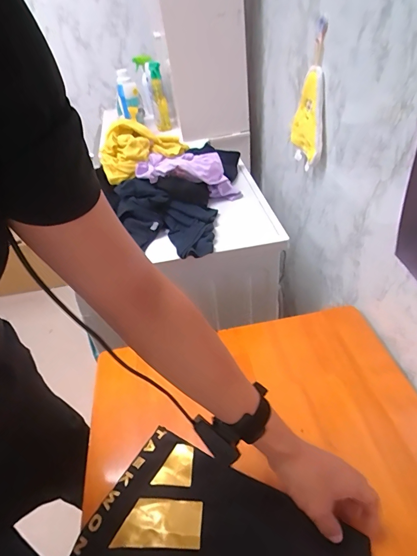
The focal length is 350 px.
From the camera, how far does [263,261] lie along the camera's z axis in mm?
871

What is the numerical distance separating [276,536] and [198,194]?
2.515 feet

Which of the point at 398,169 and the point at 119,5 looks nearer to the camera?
the point at 398,169

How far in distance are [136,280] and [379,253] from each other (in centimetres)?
54.4

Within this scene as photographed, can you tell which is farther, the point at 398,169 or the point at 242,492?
the point at 398,169

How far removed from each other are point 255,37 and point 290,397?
1.05 metres

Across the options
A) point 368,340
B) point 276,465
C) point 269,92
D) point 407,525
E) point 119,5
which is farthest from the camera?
point 119,5

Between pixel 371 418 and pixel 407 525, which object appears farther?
pixel 371 418

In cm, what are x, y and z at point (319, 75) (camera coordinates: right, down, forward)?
(23.9, -43.4, 76.1)

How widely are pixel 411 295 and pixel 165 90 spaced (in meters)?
1.20

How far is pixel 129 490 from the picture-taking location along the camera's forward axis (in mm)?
544

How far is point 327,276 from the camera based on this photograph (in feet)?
3.17

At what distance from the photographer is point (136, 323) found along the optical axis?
14.59 inches

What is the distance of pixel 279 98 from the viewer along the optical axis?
1057mm

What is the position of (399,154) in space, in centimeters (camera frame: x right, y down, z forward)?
(31.4, -20.3, 58.2)

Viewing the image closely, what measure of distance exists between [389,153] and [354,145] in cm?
9.6

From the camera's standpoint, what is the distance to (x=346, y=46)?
0.64 metres

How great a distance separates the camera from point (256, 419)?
434 millimetres

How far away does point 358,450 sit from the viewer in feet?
1.87

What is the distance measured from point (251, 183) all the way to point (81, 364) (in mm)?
1371

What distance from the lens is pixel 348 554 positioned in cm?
45.2

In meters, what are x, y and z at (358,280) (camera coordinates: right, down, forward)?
(0.343, 0.006, 0.809)

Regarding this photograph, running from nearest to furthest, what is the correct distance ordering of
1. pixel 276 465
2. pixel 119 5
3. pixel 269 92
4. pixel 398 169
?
pixel 276 465 → pixel 398 169 → pixel 269 92 → pixel 119 5
